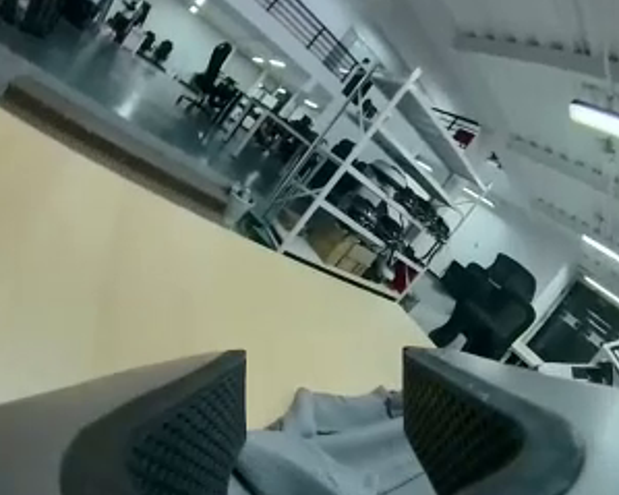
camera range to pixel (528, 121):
10.3 feet
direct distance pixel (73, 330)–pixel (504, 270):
5.9 feet
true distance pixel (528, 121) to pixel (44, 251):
14.5 feet
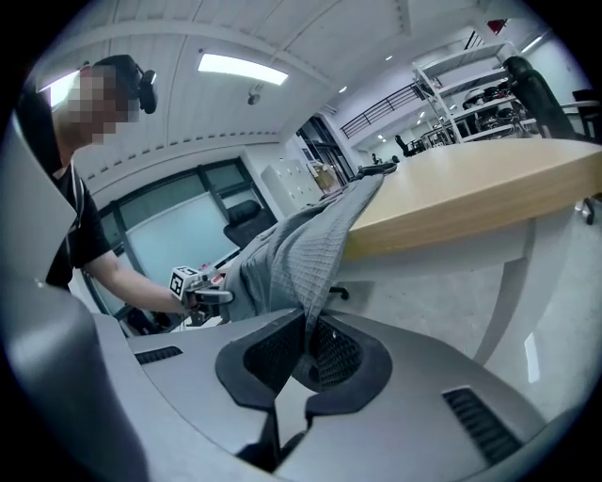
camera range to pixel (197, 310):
1.0 feet
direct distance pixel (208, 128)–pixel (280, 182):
5.4 feet
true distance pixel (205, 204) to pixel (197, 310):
8.7 feet
